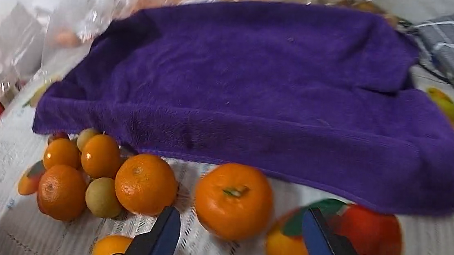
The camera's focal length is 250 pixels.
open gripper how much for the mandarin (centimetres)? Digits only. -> 4.2
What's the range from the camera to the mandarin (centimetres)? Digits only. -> 11.8
